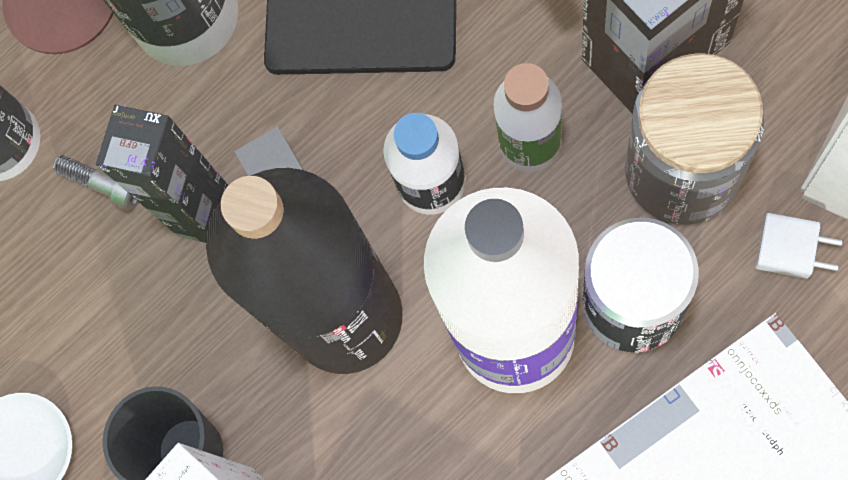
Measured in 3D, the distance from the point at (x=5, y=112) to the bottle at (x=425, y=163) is 12.8 inches.
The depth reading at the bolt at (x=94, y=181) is 39.7 inches.
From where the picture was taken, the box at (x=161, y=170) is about 33.2 inches away.
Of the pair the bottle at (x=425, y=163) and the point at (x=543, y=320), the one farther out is the bottle at (x=425, y=163).
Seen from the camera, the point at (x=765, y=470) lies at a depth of 35.2 inches.
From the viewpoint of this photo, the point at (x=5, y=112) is 38.5 inches away.
